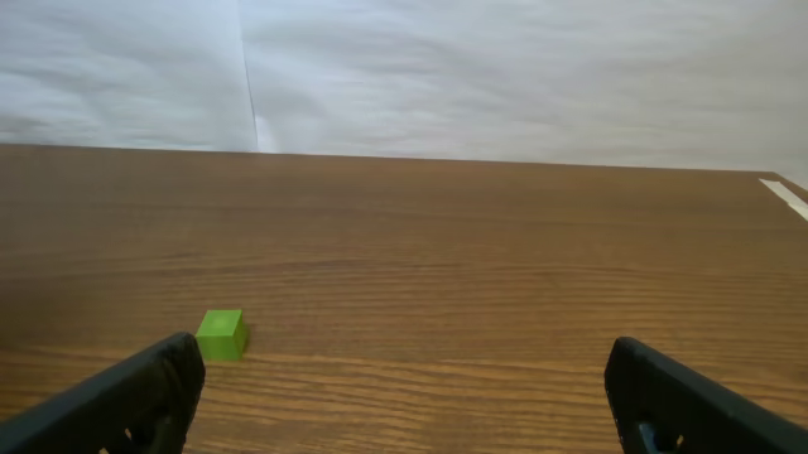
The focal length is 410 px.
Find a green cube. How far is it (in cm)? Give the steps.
Location: (222, 328)
Edges: (221, 310), (221, 360)
Apparent size = 360 - 310 = 50 px
Real size: about 3.6 cm
Distance from the camera = focal length * real size / apparent size = 410 * 3.6 / 50 = 29.5 cm
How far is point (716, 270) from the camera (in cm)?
41.4
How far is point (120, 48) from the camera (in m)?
0.565
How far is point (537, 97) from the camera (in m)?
0.585
